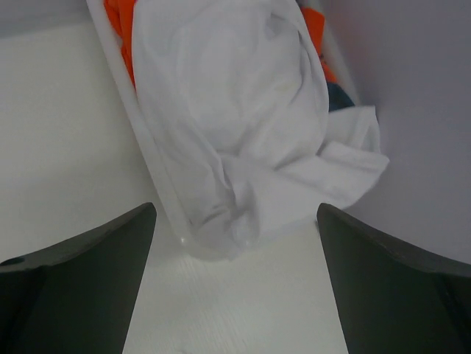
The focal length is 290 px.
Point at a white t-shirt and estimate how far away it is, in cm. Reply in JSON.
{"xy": [235, 110], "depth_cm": 28.0}
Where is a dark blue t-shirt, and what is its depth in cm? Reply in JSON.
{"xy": [338, 95], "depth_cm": 33.5}
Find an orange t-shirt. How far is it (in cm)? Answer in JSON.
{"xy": [118, 23], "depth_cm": 28.7}
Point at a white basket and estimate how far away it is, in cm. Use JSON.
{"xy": [157, 175], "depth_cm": 27.7}
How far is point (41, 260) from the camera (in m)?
0.07
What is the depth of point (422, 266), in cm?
7.2
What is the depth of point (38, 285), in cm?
6.4
